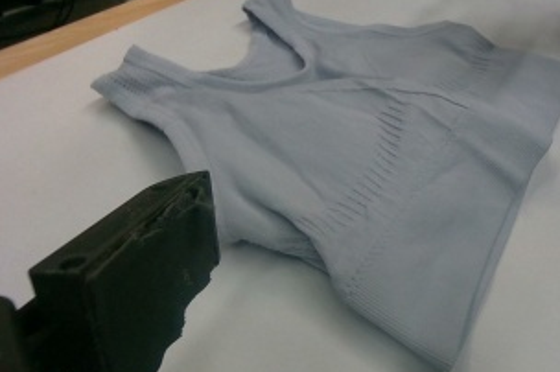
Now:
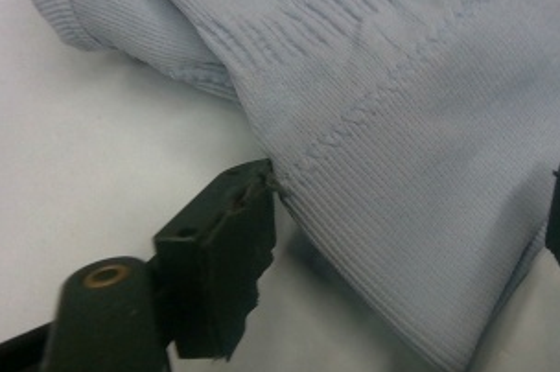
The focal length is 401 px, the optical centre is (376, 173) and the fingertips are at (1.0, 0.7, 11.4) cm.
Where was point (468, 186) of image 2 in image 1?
[435, 275]
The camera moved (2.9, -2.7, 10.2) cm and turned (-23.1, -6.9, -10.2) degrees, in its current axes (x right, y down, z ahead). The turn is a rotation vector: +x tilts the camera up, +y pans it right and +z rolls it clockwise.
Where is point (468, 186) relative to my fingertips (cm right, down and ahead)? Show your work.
Same point in image 1: (435, 275)
Lens distortion: small
Corrected for the turn = (435, 275) rotated by (23.1, 6.9, 10.2) degrees = (479, 125)
Shift in y = 125 − 186 = -61 px
Pixels from centre = 125 − 173 = -48 px
Depth = (focal length × move down − pixels from centre × move ahead) ÷ shift = (401 × (-2.7) − (-48) × 10.2) ÷ (-61) = (-1082.7 − (-489.6)) ÷ (-61) = -593.1 ÷ (-61) = 9.7 cm
Right of the camera = (x − centre x) × depth ÷ focal length = (468 − 376) × 9.7 ÷ 401 = 2.2 cm
Down from the camera = (y − centre y) × depth ÷ focal length = (186 − 173) × 9.7 ÷ 401 = 0.3 cm
Offset = (right, down, depth) − fingertips = (2.2, 0.3, 9.7) − (1.0, 0.7, 11.4) = (1.2, -0.4, -1.7) cm
Is that point where the fingertips would close? yes
